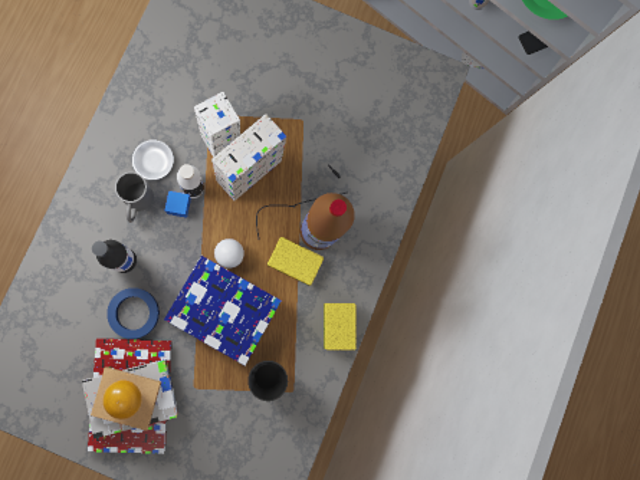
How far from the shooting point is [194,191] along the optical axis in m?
1.317

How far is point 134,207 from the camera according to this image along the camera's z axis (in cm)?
131.7

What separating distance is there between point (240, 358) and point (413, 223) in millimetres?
1047

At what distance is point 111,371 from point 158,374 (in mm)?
101

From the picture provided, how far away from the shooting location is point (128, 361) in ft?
4.220

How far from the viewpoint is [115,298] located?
4.272 feet

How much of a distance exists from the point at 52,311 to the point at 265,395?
1.719ft

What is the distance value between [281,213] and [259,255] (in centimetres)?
11.2

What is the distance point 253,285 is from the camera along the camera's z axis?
1.312m

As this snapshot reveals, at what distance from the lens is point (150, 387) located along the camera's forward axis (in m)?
1.234

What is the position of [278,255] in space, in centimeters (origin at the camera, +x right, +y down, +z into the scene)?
(-9.8, 3.6, 135.8)

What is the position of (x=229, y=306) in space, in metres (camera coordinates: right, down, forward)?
(-0.203, 0.150, 1.299)

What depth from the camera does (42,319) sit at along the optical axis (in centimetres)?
129.8

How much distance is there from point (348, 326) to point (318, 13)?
77.8cm

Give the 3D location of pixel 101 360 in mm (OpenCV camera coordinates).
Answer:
(-488, 269, 1279)

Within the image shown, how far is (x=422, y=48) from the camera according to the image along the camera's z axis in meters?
1.499

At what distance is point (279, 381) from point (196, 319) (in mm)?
234

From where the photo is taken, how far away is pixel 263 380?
4.391 feet
